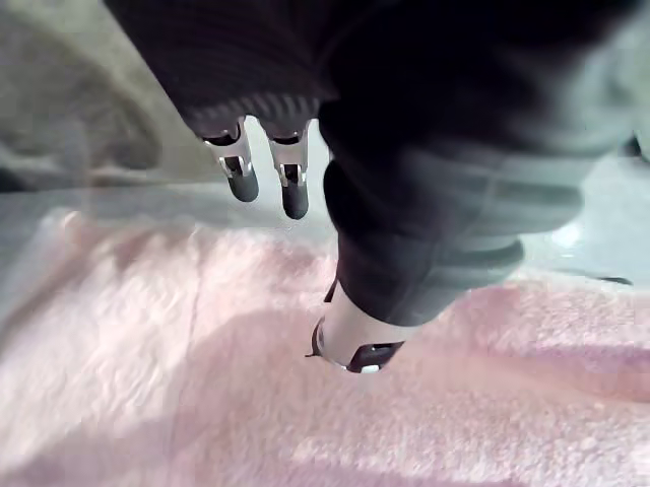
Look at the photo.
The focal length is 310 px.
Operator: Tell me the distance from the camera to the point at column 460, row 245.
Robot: 6.4 cm
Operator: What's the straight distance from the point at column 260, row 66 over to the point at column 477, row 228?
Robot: 6.1 cm
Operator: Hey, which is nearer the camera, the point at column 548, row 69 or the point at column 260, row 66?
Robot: the point at column 548, row 69
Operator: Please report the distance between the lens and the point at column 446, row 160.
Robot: 5.4 cm
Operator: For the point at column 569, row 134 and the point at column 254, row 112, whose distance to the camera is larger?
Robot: the point at column 254, row 112
